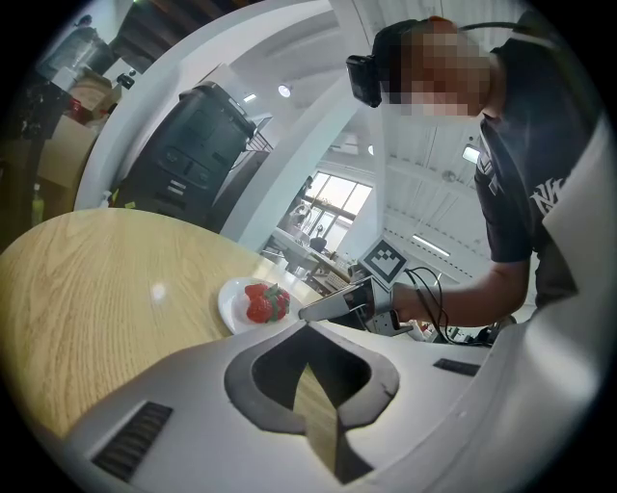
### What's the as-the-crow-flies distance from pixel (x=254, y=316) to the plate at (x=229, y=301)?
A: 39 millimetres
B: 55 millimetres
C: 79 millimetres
A: 39 millimetres

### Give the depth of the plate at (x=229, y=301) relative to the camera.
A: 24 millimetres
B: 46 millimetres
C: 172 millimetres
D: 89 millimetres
C: 172 millimetres

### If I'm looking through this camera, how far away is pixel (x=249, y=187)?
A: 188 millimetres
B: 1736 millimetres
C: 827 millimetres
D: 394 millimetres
C: 827 millimetres

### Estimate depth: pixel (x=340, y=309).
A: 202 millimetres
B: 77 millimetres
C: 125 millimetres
A: 202 millimetres

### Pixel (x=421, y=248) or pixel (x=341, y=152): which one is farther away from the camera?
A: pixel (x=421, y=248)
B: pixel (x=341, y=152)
B: pixel (x=341, y=152)

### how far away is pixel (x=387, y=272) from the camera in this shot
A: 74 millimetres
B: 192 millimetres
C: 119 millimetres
B: 192 millimetres

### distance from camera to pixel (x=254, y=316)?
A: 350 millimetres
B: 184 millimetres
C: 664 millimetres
B: 184 millimetres

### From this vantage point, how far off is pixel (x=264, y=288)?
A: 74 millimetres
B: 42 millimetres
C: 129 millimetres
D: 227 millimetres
D: 227 millimetres

